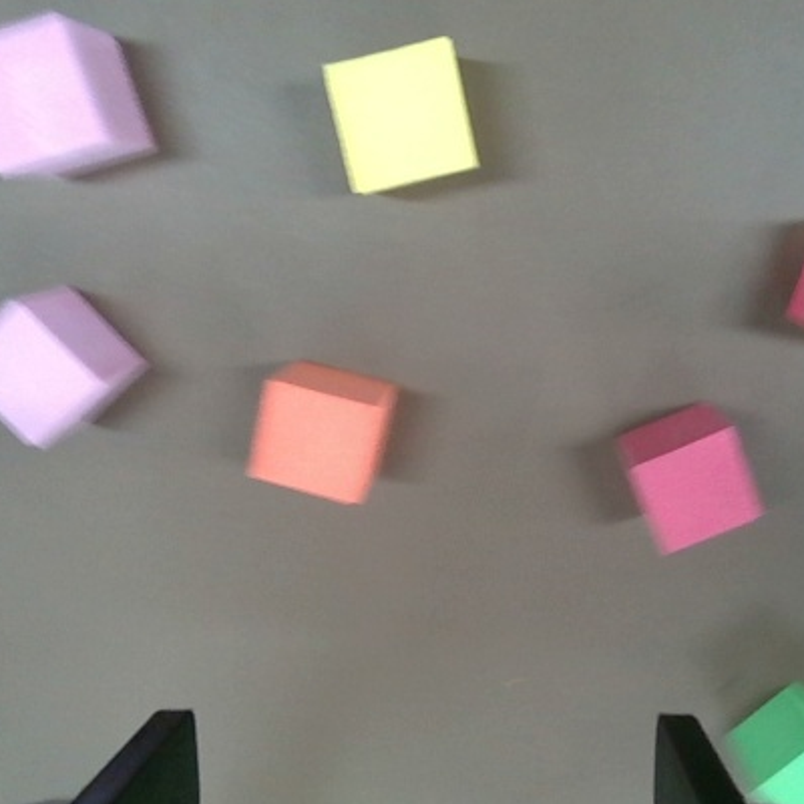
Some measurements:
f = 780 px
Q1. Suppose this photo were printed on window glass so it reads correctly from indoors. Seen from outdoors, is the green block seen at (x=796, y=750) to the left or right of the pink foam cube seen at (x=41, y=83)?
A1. Left

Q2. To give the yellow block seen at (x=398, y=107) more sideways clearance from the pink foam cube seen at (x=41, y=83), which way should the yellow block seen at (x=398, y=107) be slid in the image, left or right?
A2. Right

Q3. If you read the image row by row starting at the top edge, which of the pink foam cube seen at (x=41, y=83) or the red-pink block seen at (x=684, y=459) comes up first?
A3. The pink foam cube

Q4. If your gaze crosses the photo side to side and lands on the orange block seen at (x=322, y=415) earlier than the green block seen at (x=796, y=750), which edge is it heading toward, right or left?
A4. Right

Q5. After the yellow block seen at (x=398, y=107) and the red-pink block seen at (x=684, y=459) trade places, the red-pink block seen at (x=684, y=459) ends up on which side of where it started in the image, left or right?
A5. Left

